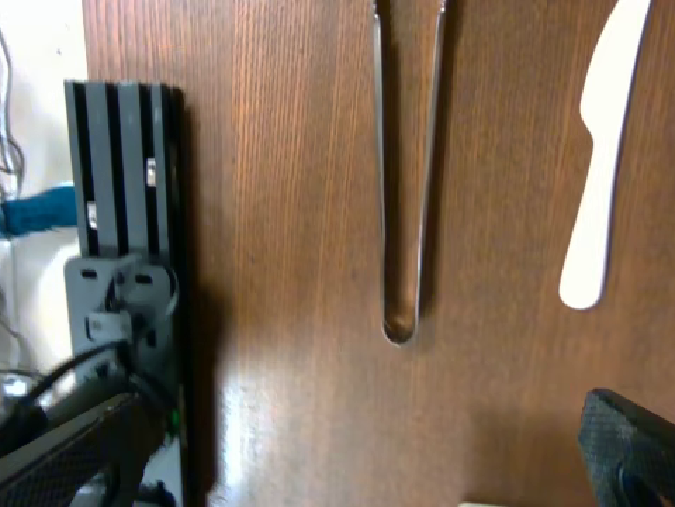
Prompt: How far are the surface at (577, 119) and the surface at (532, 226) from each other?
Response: That's roughly 6.2 cm.

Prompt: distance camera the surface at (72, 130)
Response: About 27.6 cm.

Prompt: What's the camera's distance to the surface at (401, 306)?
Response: Roughly 27.8 cm from the viewpoint.

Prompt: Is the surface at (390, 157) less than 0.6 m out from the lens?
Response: yes

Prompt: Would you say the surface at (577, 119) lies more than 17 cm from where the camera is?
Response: yes

